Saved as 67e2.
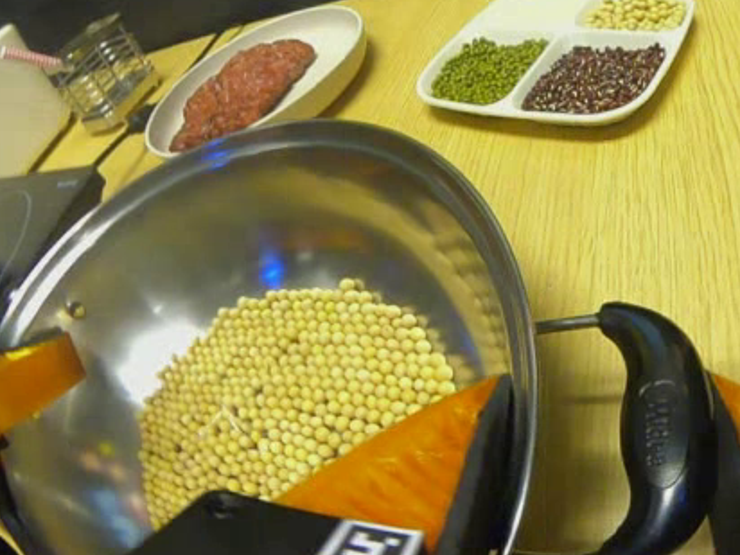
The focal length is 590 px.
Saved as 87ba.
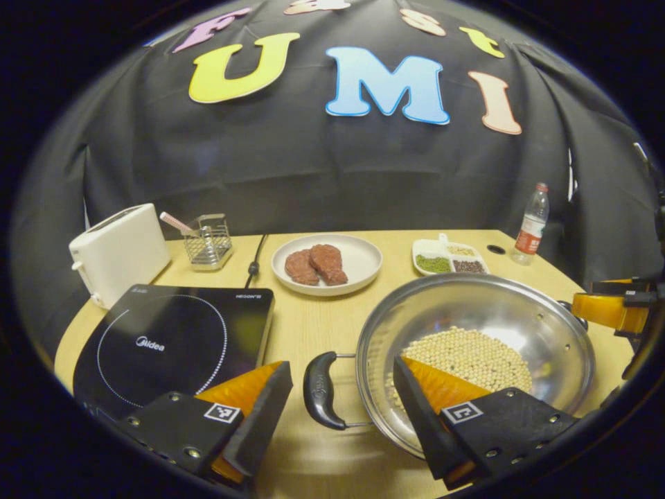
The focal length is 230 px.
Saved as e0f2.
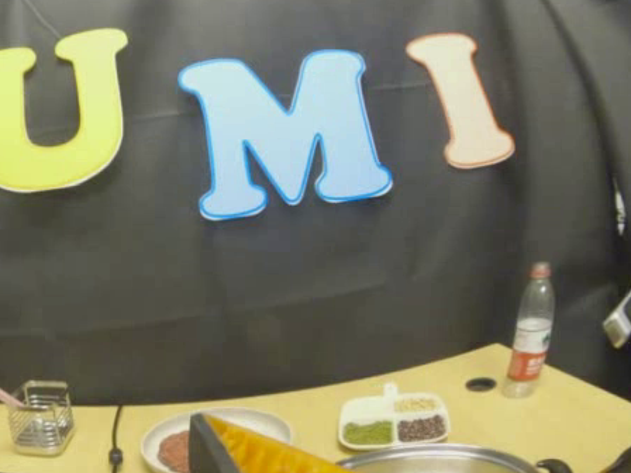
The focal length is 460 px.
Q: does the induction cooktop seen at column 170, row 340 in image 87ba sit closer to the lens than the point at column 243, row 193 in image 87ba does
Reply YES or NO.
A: YES.
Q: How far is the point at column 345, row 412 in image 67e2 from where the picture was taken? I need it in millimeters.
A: 226 millimetres.
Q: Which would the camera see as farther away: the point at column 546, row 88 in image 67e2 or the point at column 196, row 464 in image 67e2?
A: The point at column 546, row 88 in image 67e2 is farther.
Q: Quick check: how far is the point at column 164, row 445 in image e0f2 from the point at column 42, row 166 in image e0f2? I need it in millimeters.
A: About 582 millimetres apart.
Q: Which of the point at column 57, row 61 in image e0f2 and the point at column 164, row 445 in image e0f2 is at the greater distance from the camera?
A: The point at column 57, row 61 in image e0f2.
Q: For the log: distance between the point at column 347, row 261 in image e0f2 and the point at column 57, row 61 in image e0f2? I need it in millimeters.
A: Roughly 701 millimetres.
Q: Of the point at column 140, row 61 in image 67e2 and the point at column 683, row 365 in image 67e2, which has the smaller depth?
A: It looks like the point at column 683, row 365 in image 67e2 is nearer.
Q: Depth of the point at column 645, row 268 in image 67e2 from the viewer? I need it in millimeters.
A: 216 millimetres from the camera.
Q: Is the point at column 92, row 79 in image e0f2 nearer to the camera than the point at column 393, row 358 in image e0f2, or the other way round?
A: The point at column 92, row 79 in image e0f2, I think.
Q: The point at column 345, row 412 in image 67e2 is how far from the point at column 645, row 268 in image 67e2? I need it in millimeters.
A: Approximately 138 millimetres.
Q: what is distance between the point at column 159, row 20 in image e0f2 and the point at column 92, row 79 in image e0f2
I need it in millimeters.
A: They're about 201 millimetres apart.
